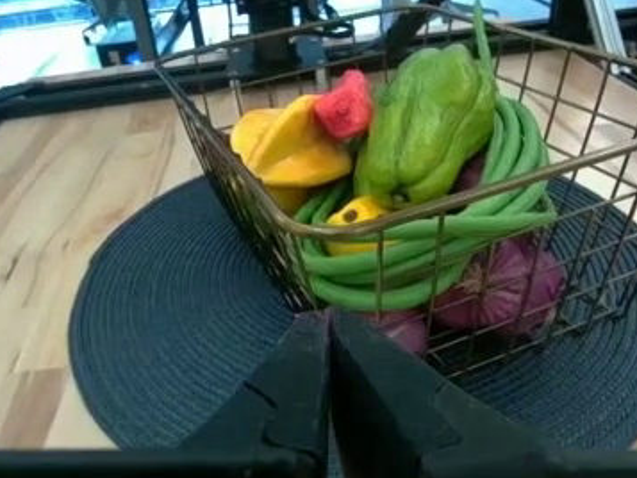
what is distance of the surface at column 413, row 65 to the camera
12.0 in

Quick one: depth of the surface at column 223, row 280?
15.3 in

Given the surface at column 175, row 288 and the surface at column 56, row 428, return the one closer to the camera.
The surface at column 56, row 428

Any idea how far the surface at column 2, row 380 is from the surface at column 413, row 65?
11.5 in

how far away is the surface at column 175, row 288 from the surface at column 516, row 111
9.3 in

How far from the camera would you say the surface at column 2, row 380 is?
12.8 in

